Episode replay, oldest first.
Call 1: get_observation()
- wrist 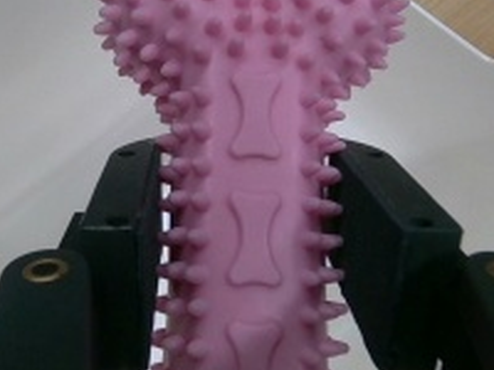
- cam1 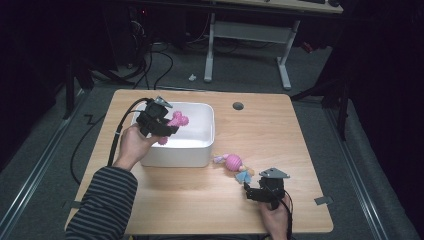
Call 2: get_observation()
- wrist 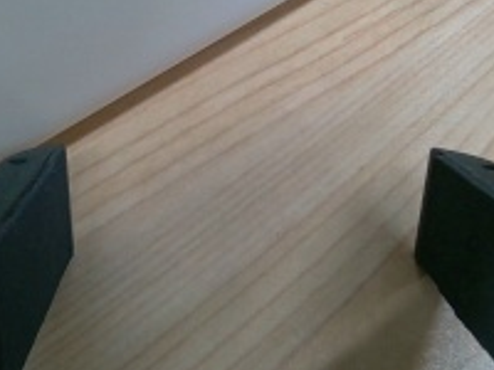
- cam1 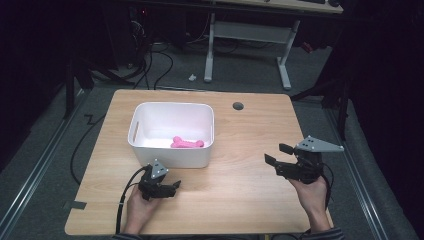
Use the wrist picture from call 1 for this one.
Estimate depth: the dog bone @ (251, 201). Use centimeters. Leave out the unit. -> 7.9
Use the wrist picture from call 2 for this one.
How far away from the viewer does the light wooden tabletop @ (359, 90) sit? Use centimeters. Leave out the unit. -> 12.8
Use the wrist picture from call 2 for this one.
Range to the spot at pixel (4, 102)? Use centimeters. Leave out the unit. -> 8.7
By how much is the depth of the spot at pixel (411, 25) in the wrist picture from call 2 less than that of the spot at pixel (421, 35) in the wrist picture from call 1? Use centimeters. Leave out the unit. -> 8.1
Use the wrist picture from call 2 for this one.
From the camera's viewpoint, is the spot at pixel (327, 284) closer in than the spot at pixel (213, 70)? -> yes
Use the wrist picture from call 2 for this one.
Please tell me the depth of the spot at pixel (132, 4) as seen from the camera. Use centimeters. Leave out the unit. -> 9.6
